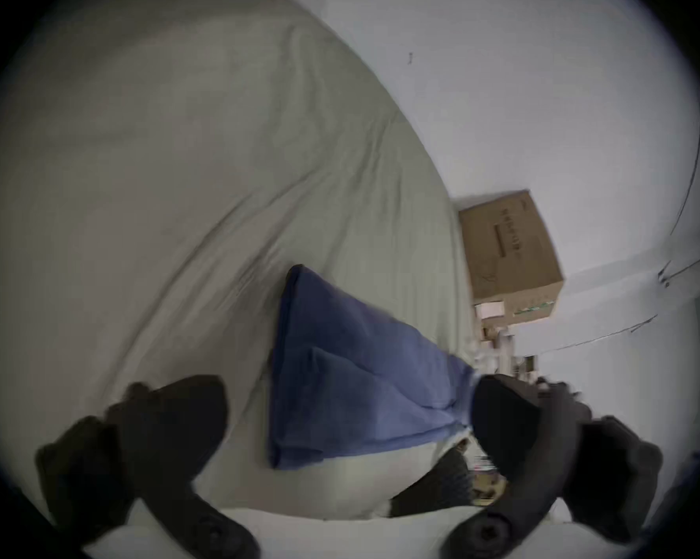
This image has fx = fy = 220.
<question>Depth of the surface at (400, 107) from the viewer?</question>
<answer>about 76.0cm</answer>
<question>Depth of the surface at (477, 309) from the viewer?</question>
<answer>about 105.3cm</answer>
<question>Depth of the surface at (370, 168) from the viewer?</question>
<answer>about 28.8cm</answer>
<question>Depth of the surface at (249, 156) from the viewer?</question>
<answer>about 13.6cm</answer>
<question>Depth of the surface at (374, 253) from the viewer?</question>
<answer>about 24.8cm</answer>
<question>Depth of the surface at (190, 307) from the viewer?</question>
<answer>about 9.1cm</answer>
